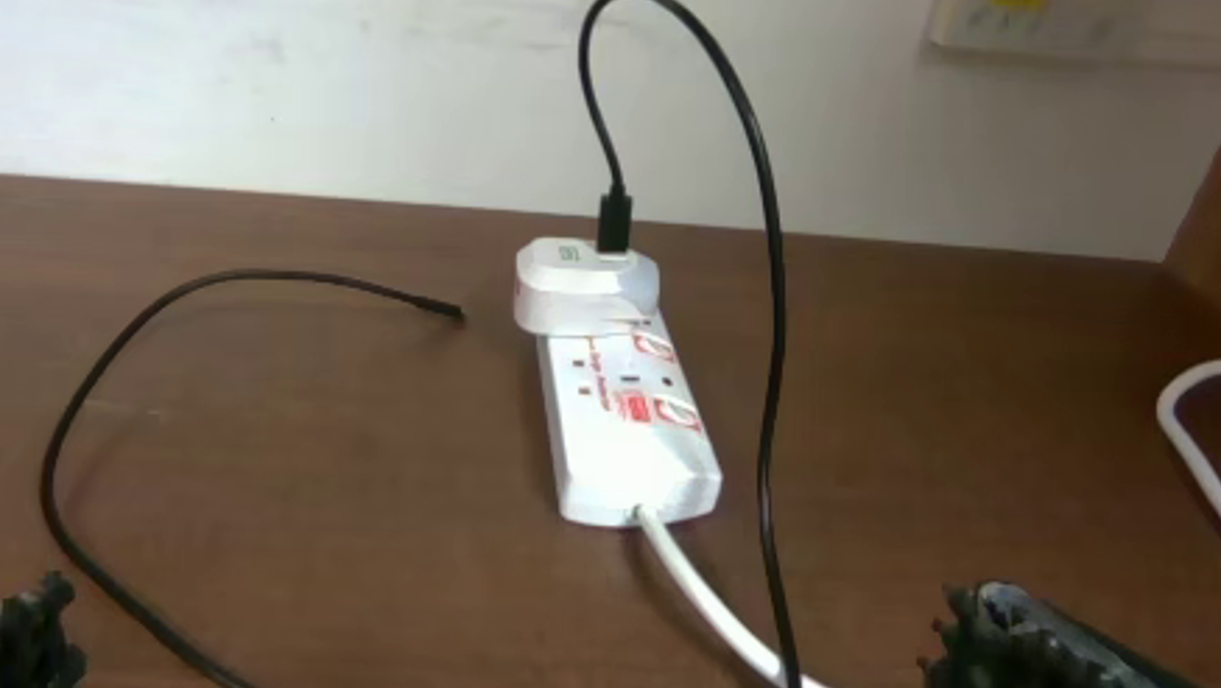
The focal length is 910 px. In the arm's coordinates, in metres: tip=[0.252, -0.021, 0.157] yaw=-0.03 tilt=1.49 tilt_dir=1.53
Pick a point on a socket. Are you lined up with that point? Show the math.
Socket: at (621, 409)
Going straight down, the gripper lands: below the image
Gap right in the image ≈ 0.058 m
Gap up in the image ≈ 0.254 m
Image right, in the arm's axes = (cos(yaw), sin(yaw)) = (cos(-0.03), sin(-0.03)) = (1.000, -0.030)
Image up, in the arm's axes = (-sin(yaw), cos(yaw)) = (0.030, 1.000)
Move = gap right × image right + gap up × image up = 0.058 × (1.000, -0.030) + 0.254 × (0.030, 1.000) = (0.066, 0.252) m
New position = tip + move = (0.252, -0.021) + (0.066, 0.252) = (0.318, 0.231) m
Distance to move = √(0.066² + 0.252²) = 0.260 m
Lined up (within 0.02 m)? 0.260 ≥ 0.02, so no
